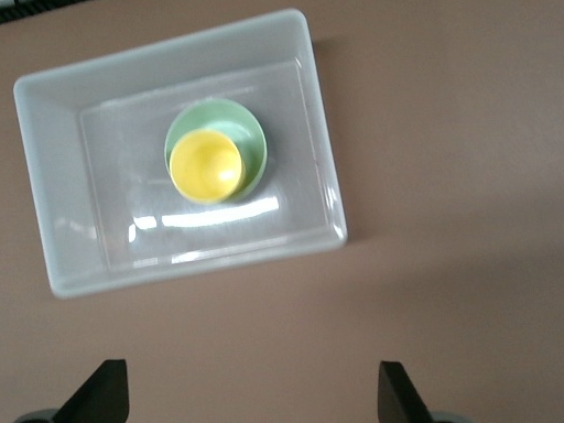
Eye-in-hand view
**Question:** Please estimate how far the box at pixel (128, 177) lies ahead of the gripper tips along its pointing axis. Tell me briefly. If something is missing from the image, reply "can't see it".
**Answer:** 390 mm from the fingertips.

